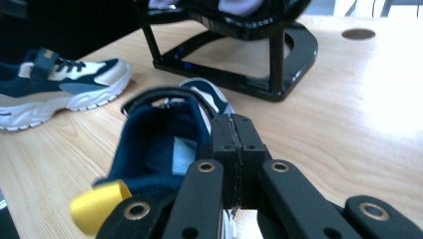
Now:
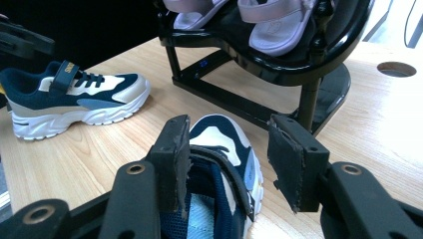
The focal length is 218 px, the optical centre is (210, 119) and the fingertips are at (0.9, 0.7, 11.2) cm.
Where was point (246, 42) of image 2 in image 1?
[216, 8]
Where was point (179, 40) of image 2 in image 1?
[154, 18]
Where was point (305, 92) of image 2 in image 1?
[273, 47]
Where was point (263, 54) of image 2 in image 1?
[233, 15]
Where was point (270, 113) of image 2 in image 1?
[247, 79]
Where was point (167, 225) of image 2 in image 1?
[153, 162]
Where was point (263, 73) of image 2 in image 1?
[234, 33]
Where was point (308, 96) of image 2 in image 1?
[276, 51]
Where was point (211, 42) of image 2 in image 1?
[185, 16]
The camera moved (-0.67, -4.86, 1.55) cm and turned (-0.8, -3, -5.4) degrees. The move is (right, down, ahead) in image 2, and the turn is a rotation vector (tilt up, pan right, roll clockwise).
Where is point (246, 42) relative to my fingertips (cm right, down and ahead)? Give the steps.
Same point in image 1: (216, 8)
Lens distortion: small
With the camera's turn undone = (216, 8) rotated by (0.8, 3, 5.4) degrees = (238, 5)
Shift in y = 5 - 42 = -37 px
Pixels from centre = 5 - 119 = -114 px
Depth = (focal length * move down - pixels from centre * move ahead) / shift = (218 * (-4.86) - (-114) * 1.55) / (-37) = (-1059.48 - (-176.7)) / (-37) = -882.78 / (-37) = 23.9 cm
Right of the camera = (x - centre x) * depth / focal length = (246 - 210) * 23.9 / 218 = 3.9 cm
Down from the camera = (y - centre y) * depth / focal length = (42 - 119) * 23.9 / 218 = -8.4 cm
From the fingertips = (right, down, depth) - fingertips = (3.9, -8.4, 23.9) - (0.9, 0.7, 11.2) = (3.0, -9.1, 12.7) cm
Between the fingers? no
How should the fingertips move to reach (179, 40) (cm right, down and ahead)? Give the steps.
Same point in image 1: (154, 18)
Lens distortion: small
With the camera's turn undone = (154, 18) rotated by (0.8, 3, 5.4) degrees = (175, 11)
Shift in y = 11 - 40 = -29 px
Pixels from centre = 11 - 119 = -108 px
Depth = (focal length * move down - pixels from centre * move ahead) / shift = (218 * (-4.86) - (-108) * 1.55) / (-29) = (-1059.48 - (-167.4)) / (-29) = -892.08 / (-29) = 30.8 cm
Right of the camera = (x - centre x) * depth / focal length = (179 - 210) * 30.8 / 218 = -4.4 cm
Down from the camera = (y - centre y) * depth / focal length = (40 - 119) * 30.8 / 218 = -11.2 cm
From the fingertips = (right, down, depth) - fingertips = (-4.4, -11.2, 30.8) - (0.9, 0.7, 11.2) = (-5.3, -11.9, 19.6) cm
Between the fingers? no
